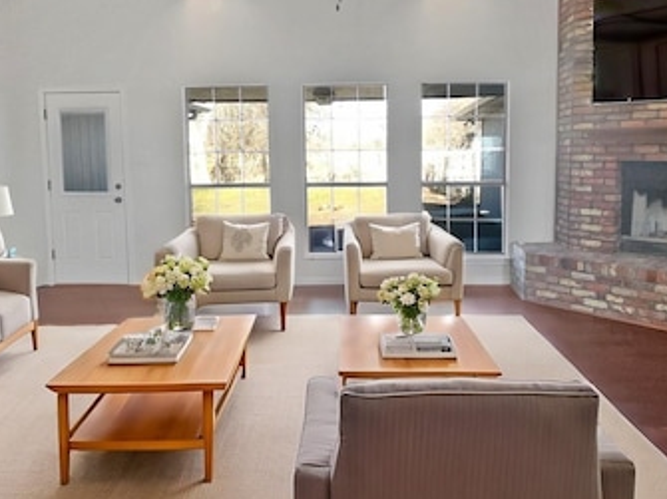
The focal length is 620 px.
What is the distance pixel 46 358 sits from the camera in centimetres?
441

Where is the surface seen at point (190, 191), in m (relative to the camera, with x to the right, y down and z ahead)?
(-1.50, -0.62, 6.60)

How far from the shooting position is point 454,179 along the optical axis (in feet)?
21.0

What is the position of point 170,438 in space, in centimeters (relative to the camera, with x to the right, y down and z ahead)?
(-71, 82, 282)

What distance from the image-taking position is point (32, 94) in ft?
21.2

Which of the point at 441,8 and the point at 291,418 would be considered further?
the point at 441,8

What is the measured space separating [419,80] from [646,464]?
4.36 m

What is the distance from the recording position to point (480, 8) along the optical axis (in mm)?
6028

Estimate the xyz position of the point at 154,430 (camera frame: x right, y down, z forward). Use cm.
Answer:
(-80, 80, 290)

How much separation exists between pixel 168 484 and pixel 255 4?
4.86m

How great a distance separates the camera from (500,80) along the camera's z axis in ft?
20.1

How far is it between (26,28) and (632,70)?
583 centimetres

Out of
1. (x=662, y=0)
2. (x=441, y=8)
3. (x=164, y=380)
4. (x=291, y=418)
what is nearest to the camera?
(x=164, y=380)

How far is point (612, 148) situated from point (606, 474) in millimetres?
4411

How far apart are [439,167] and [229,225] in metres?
2.27

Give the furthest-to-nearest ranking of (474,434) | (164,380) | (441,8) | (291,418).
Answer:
(441,8), (291,418), (164,380), (474,434)

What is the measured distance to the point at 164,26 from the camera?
20.6 ft

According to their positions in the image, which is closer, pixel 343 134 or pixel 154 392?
pixel 154 392

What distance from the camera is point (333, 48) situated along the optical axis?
20.4 feet

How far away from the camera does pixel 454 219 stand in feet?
21.2

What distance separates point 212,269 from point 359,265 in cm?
120

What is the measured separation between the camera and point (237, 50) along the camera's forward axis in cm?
629

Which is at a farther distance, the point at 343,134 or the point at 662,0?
the point at 343,134
